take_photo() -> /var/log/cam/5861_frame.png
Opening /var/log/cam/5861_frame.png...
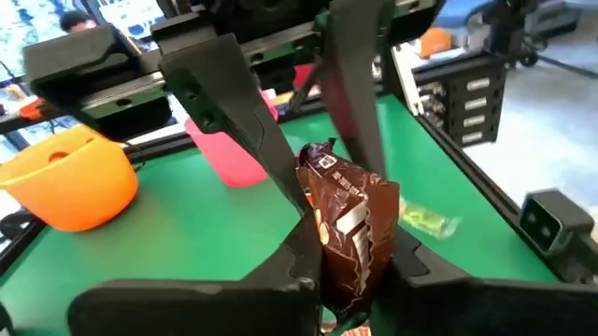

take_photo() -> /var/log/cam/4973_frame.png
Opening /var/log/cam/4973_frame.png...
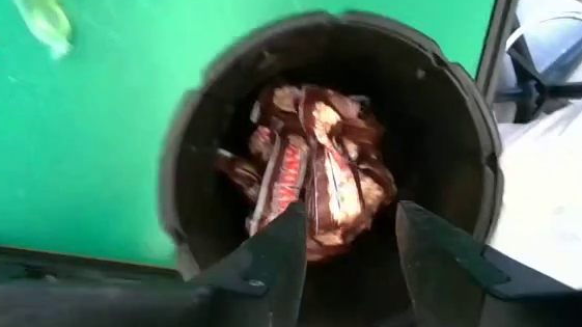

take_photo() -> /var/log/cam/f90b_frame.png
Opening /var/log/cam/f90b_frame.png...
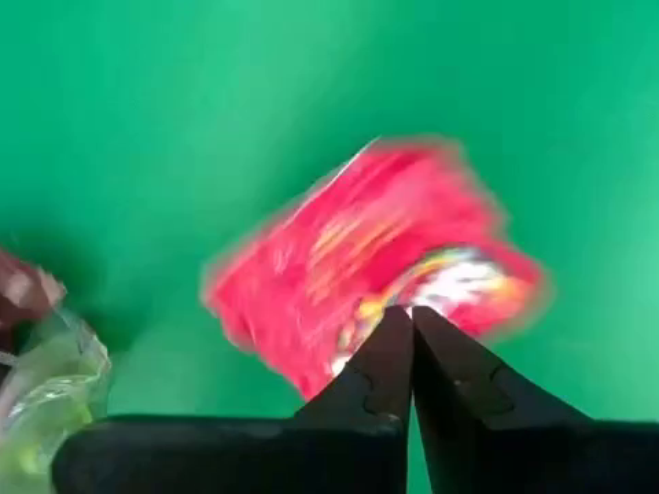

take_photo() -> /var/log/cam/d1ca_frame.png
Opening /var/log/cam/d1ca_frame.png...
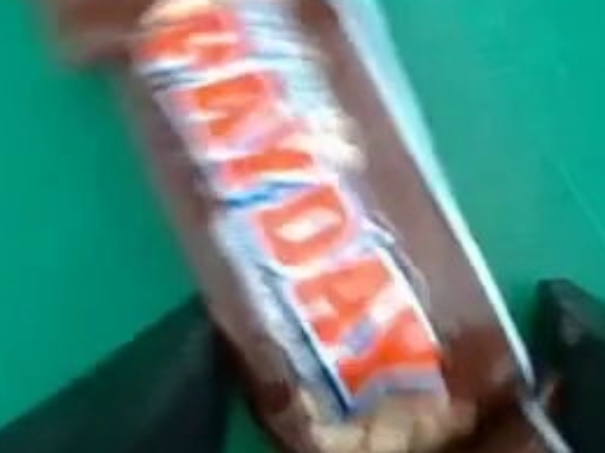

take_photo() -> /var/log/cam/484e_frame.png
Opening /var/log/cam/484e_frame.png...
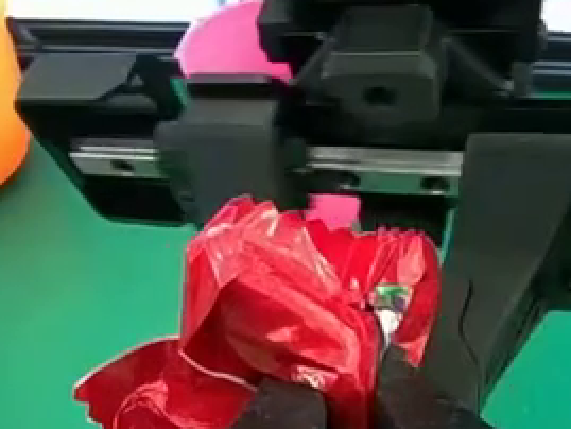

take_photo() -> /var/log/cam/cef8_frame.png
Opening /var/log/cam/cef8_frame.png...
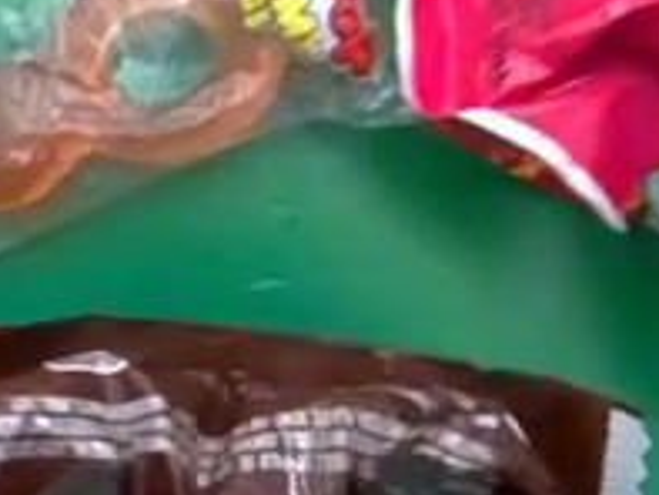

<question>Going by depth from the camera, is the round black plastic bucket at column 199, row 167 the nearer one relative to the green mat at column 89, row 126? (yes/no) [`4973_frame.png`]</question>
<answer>Yes</answer>
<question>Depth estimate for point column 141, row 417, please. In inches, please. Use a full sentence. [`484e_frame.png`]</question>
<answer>The image puts point column 141, row 417 at a depth of 4.6 inches.</answer>
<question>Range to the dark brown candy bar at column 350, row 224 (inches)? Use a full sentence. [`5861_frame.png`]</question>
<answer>Looking through the camera, the dark brown candy bar at column 350, row 224 is about 2.7 inches away.</answer>
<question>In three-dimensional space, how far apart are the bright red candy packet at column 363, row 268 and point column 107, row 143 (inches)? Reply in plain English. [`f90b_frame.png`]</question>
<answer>Straight-line distance, the bright red candy packet at column 363, row 268 to point column 107, row 143: 3.1 inches.</answer>
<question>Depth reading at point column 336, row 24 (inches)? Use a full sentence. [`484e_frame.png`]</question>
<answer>The distance from the camera to point column 336, row 24 is 6.3 inches.</answer>
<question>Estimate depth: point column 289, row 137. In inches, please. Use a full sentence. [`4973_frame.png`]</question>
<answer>In camera coordinates, point column 289, row 137 has a depth of 8.7 inches.</answer>
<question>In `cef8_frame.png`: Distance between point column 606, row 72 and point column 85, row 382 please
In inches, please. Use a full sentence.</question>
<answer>Measured in 3D, the distance from point column 606, row 72 to point column 85, row 382 is 2.2 inches.</answer>
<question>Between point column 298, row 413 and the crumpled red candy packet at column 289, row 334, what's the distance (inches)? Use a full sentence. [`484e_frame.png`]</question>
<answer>As the crow flies, point column 298, row 413 to the crumpled red candy packet at column 289, row 334 is 0.8 inches.</answer>
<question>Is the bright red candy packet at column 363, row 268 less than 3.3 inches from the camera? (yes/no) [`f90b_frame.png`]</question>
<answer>No</answer>
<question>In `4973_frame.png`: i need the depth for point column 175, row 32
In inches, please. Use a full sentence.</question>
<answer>Along the camera's viewing axis, point column 175, row 32 is 10.8 inches out.</answer>
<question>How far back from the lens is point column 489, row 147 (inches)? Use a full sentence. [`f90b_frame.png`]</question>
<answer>The distance between the lens and point column 489, row 147 is 5.2 inches.</answer>
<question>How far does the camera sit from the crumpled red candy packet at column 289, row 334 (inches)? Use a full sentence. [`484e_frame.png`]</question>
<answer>The camera sees the crumpled red candy packet at column 289, row 334 at a depth of 3.9 inches.</answer>
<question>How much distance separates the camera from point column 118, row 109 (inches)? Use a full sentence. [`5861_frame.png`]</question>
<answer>The depth of point column 118, row 109 is 5.2 inches.</answer>
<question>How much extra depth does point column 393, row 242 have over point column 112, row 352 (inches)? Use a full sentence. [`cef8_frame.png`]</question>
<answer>Measured from the camera, point column 393, row 242 sits behind point column 112, row 352 by 0.9 inches.</answer>
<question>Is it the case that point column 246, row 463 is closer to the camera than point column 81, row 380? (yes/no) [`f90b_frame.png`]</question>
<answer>Yes</answer>
